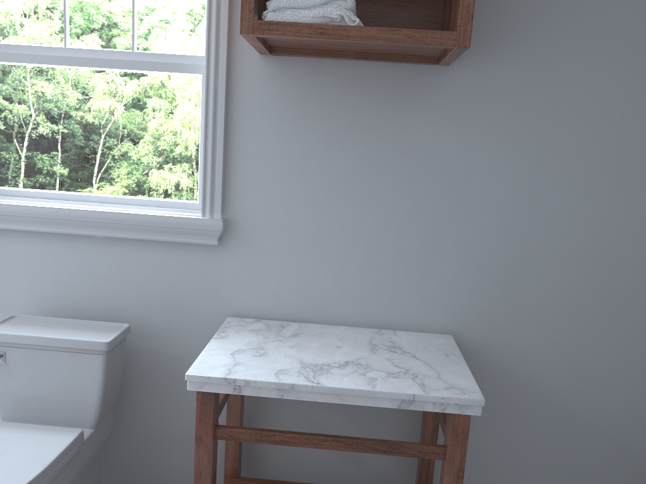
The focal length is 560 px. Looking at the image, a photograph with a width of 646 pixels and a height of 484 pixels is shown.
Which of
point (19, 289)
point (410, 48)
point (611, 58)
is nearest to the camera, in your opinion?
point (410, 48)

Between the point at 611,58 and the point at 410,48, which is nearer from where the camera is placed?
the point at 410,48

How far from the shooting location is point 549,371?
2.06m

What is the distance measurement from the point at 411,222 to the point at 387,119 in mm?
371

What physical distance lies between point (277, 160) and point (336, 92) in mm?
311

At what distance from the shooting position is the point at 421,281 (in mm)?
2032

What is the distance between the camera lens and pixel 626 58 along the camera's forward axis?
187 cm

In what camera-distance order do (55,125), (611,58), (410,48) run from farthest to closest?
(55,125) → (611,58) → (410,48)

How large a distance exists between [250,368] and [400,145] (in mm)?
917

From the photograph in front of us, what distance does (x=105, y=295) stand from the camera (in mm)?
2109

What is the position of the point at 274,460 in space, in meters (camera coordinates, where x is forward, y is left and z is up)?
(2.18, 0.19, -0.85)

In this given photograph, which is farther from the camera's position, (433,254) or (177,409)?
(177,409)

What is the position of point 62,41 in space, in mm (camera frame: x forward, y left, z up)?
(13183, 6147, 4735)

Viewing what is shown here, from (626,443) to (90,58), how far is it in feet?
7.95

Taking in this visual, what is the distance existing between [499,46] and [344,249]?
0.87 metres

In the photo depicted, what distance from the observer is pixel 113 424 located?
2.20m

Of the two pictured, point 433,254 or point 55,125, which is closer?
point 433,254

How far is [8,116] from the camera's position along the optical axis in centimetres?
1279

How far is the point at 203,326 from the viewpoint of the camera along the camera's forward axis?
2.11 meters

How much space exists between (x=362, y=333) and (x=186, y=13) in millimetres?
13802

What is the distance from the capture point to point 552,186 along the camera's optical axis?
6.40 feet

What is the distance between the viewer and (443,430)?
174 cm

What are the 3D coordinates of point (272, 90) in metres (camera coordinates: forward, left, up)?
(1.95, 0.18, 0.53)
